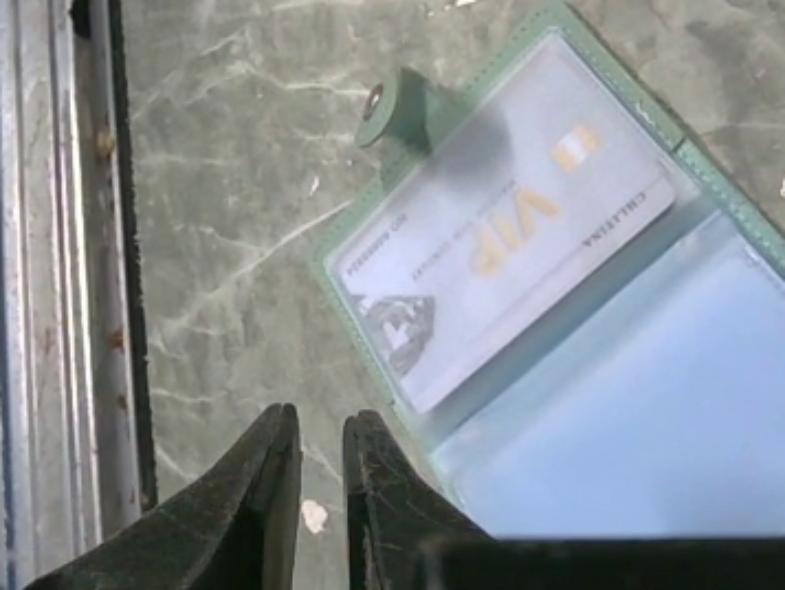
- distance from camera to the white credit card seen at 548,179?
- ~21.5cm
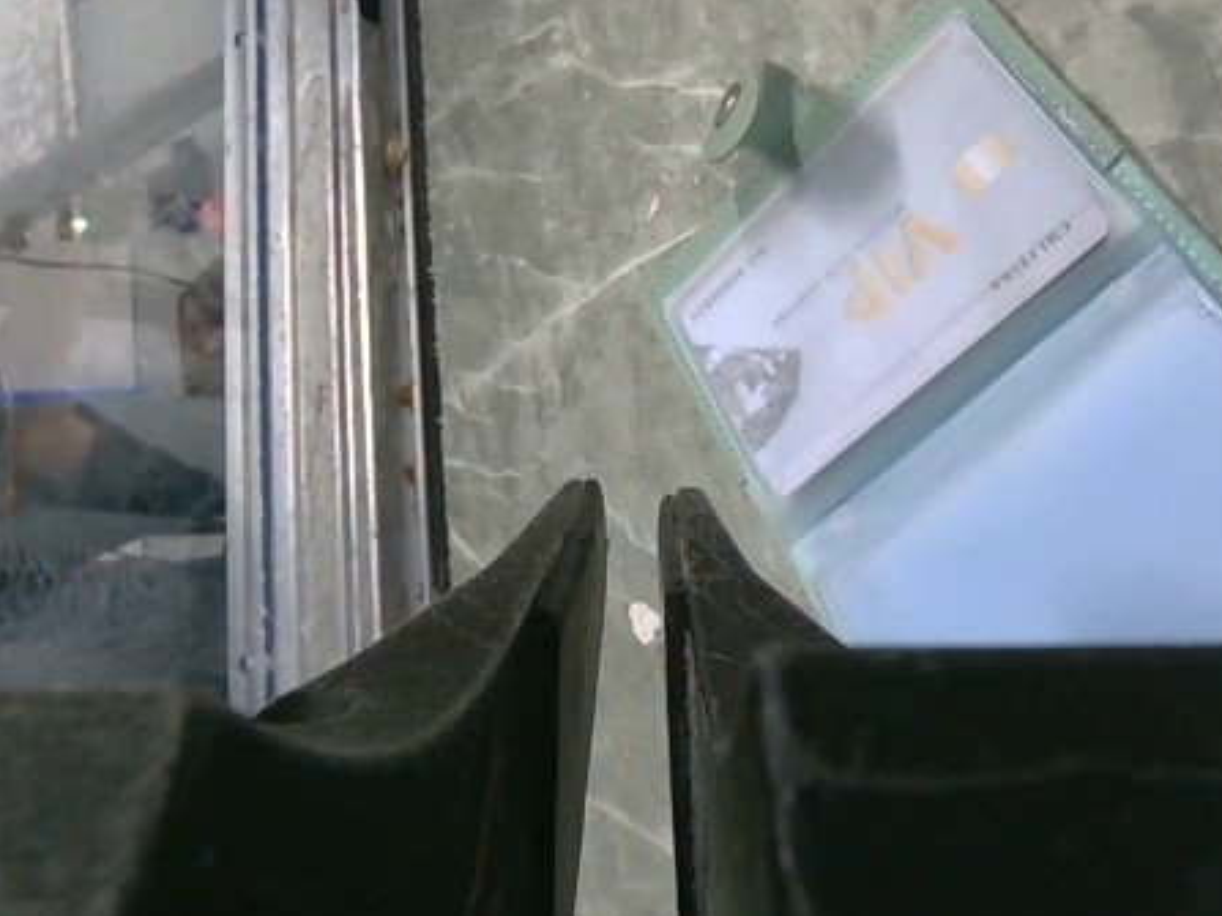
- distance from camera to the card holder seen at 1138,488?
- ~18.7cm
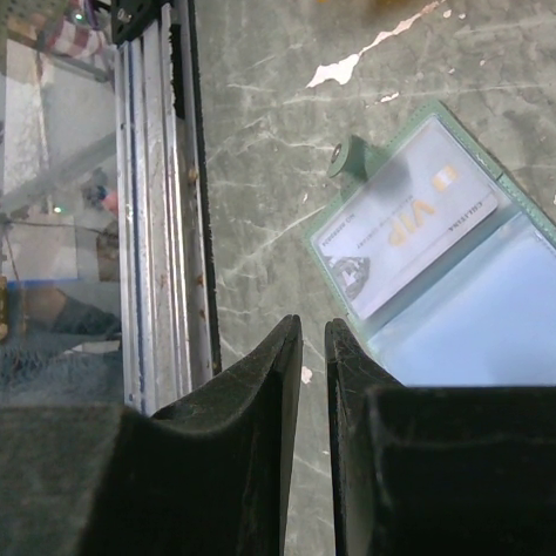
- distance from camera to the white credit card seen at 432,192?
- ~21.4cm
